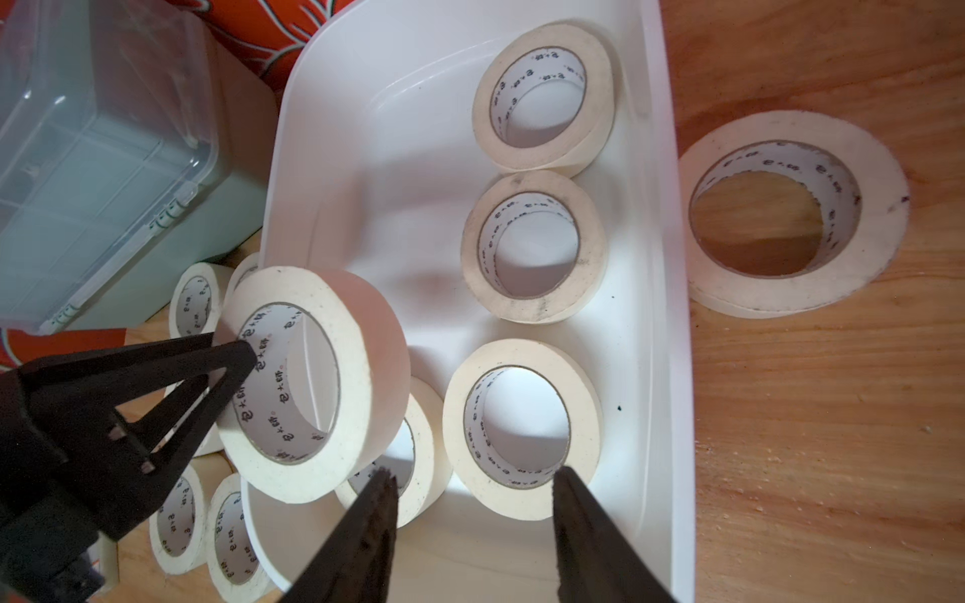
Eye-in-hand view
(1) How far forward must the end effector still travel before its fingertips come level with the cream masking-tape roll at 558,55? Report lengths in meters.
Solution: It's 0.271 meters.
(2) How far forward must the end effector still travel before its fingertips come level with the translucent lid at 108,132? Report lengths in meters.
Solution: It's 0.255 meters.
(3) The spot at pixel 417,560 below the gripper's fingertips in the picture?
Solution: Yes.
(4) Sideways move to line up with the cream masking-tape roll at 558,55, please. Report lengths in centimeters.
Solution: About 6.8 centimeters right, I think.
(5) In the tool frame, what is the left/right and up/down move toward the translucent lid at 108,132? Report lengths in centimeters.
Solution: The gripper should go 31.9 centimeters left and 7.5 centimeters up.
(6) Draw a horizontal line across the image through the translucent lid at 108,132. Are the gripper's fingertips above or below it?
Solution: The gripper's fingertips appear below the translucent lid at 108,132 in the image.
